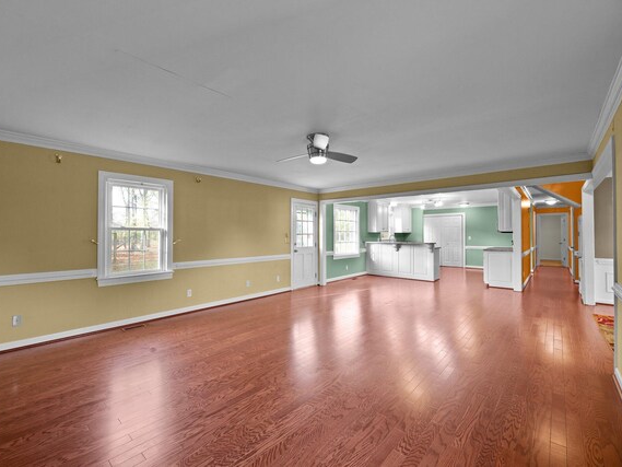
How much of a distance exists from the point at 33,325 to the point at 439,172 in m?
6.23

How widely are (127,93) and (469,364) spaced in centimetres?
394

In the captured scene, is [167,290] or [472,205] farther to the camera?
[472,205]

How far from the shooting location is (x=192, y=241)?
4.86 m

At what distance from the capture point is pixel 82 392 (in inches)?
93.8

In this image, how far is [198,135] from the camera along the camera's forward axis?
131 inches

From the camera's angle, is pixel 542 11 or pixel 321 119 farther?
pixel 321 119

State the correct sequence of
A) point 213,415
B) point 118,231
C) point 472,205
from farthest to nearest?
point 472,205
point 118,231
point 213,415

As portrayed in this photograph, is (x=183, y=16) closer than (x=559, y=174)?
Yes

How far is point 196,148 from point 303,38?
258cm

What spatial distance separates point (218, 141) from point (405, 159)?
8.78 ft

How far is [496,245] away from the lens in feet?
34.0

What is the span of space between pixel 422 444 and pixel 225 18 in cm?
270

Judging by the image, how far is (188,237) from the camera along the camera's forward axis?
15.7 feet

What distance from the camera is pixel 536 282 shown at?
7.90 m

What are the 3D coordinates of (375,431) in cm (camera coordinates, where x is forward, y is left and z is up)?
(196, -42, -130)

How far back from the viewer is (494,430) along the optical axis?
1997 millimetres

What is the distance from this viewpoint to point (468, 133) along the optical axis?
3.40m

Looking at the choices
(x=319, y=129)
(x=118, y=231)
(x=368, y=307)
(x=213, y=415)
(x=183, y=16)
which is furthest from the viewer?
(x=368, y=307)

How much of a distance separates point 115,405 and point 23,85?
8.40ft

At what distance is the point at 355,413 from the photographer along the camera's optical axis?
84.3 inches

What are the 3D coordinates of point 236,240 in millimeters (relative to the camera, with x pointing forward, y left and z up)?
(5551, 1428, -123)

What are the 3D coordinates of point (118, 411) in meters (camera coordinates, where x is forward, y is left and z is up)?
(2.13, 1.43, -1.32)
